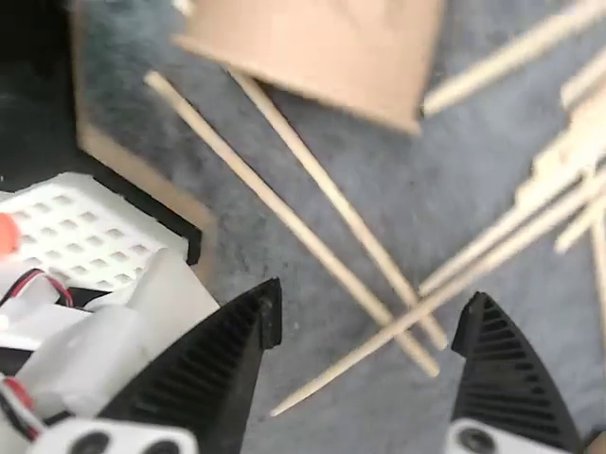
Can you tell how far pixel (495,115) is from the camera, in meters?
0.186 m.

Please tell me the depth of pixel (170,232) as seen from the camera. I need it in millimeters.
I'd estimate 185 mm.

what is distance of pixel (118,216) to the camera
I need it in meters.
Close to 0.173 m.

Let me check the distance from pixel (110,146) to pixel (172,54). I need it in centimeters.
Best guess: 4.5 cm.

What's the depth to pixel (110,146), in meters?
The depth is 0.174 m.

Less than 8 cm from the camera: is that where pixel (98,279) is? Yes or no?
No.

